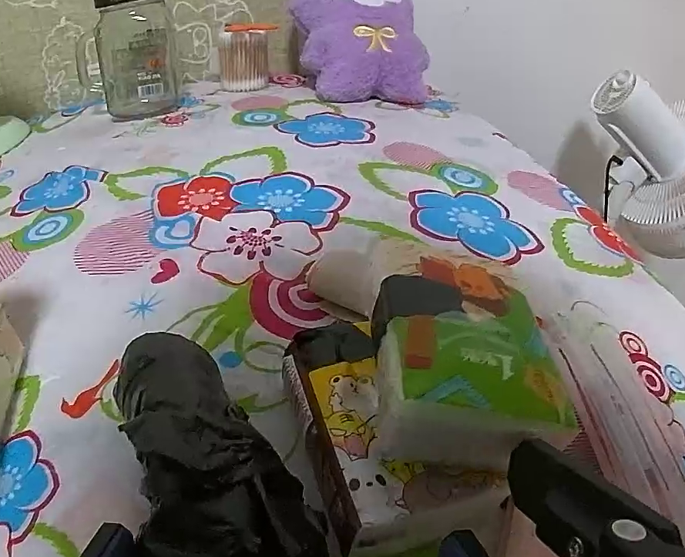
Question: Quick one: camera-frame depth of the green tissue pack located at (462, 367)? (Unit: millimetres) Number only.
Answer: 115

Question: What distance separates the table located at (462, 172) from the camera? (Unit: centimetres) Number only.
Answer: 34.4

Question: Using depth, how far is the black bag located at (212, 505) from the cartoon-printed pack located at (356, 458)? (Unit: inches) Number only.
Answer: 1.6

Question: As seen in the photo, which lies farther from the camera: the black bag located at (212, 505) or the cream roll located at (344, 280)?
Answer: cream roll

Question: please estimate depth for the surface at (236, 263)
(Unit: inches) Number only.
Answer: 9.1

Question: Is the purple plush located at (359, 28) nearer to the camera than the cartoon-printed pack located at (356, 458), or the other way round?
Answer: cartoon-printed pack

